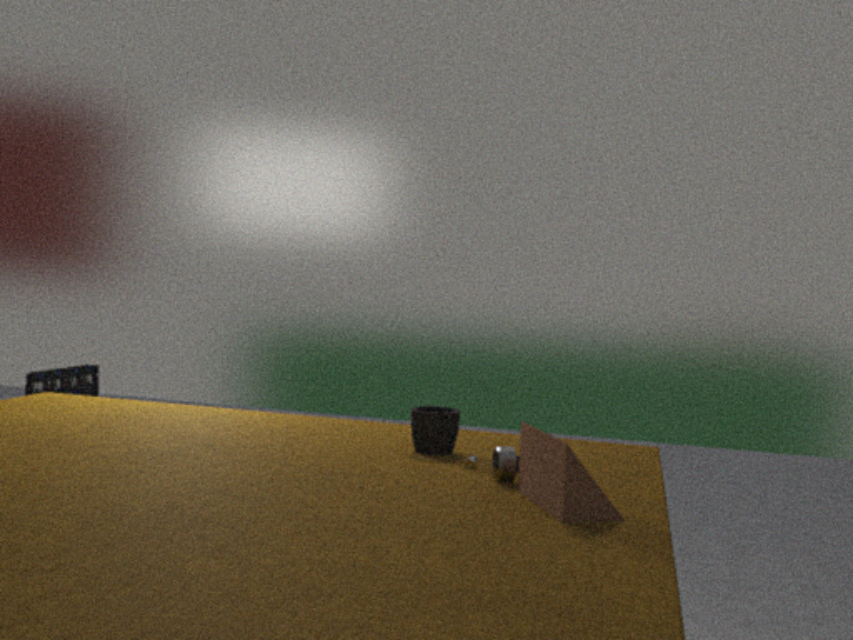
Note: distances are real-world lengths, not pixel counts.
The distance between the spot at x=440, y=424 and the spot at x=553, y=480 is 20.5 centimetres.
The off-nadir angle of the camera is 87°.
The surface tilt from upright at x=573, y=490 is 0°.
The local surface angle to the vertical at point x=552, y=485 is 0°.
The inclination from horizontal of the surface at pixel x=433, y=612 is 0°.
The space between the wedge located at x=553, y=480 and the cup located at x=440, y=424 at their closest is 13.3 centimetres.
